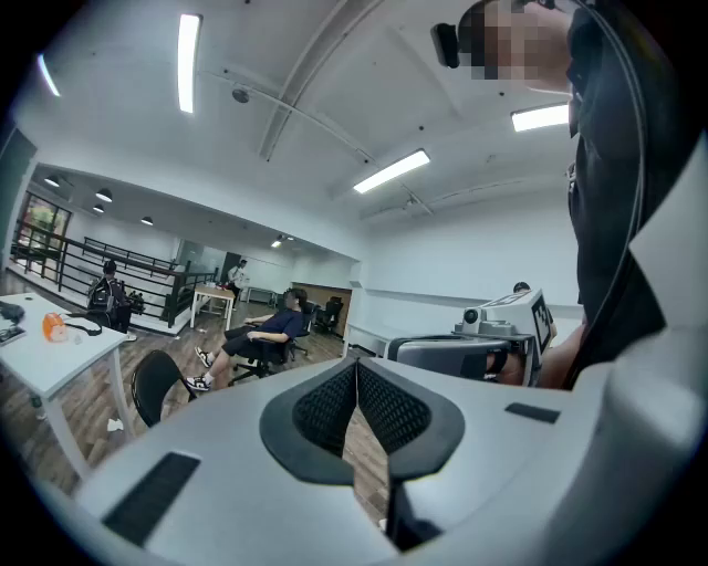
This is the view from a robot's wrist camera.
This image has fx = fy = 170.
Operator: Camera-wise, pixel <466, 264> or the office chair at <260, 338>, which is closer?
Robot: That's the office chair at <260, 338>.
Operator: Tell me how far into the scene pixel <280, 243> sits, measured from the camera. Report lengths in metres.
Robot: Roughly 5.795 m.
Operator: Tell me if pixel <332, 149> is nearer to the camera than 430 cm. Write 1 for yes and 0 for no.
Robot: 1
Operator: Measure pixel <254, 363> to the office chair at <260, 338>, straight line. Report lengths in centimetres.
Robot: It comes to 65.7 cm.
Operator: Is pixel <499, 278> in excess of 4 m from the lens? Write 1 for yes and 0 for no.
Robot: 0
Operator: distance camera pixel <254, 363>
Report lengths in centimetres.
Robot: 176.4 cm or so.
